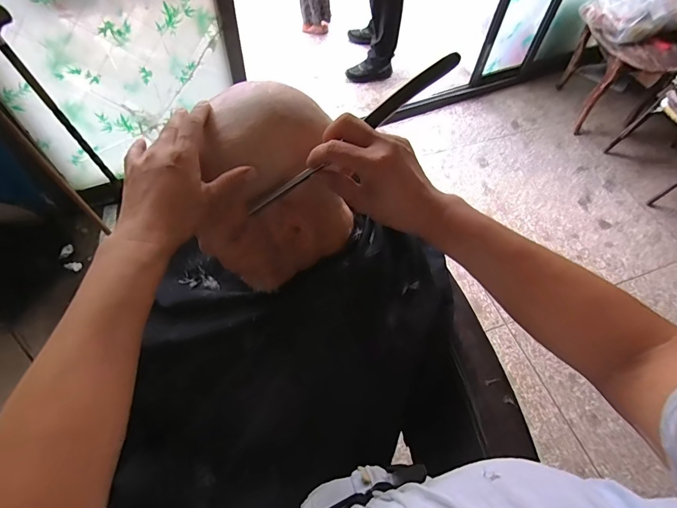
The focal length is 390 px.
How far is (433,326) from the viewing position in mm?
519

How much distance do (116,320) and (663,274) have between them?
6.951ft

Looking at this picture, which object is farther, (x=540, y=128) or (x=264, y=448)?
(x=540, y=128)

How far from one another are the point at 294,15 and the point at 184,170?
244.3cm

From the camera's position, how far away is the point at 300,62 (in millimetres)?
2552

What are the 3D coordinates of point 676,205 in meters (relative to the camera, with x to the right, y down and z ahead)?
(1.530, -0.221, 1.781)

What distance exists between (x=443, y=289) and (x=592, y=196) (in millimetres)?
1671

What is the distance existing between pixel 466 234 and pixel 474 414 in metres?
0.271

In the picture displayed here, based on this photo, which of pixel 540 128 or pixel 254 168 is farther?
pixel 540 128

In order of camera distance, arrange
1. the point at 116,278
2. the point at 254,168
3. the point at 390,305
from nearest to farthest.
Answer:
the point at 116,278
the point at 254,168
the point at 390,305

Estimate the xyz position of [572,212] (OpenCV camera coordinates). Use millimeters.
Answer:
(1052, -185, 1767)

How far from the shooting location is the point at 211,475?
614 millimetres

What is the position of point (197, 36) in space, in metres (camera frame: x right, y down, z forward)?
(-0.475, -0.732, 1.322)

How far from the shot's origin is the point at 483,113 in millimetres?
2073

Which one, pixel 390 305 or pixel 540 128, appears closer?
pixel 390 305

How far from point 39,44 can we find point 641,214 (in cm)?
237.0

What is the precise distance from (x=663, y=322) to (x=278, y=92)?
1.231 feet

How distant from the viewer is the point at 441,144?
193.7cm

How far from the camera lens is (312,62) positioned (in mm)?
2546

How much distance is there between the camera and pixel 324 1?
2.275 m

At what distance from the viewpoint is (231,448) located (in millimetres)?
603

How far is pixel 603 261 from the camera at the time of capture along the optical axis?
5.463 feet

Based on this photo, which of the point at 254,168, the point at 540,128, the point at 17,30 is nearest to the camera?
the point at 254,168
